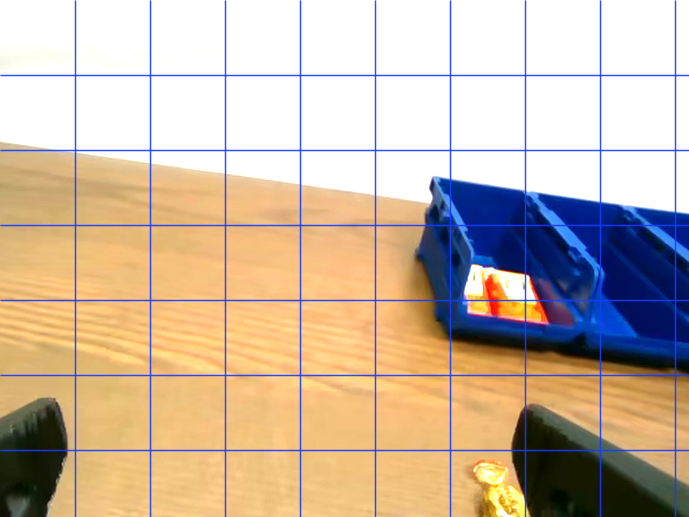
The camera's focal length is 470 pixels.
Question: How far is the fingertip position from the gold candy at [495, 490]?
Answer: 22.6 centimetres

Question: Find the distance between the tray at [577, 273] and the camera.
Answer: 35.8 centimetres

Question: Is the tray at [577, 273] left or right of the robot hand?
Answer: right

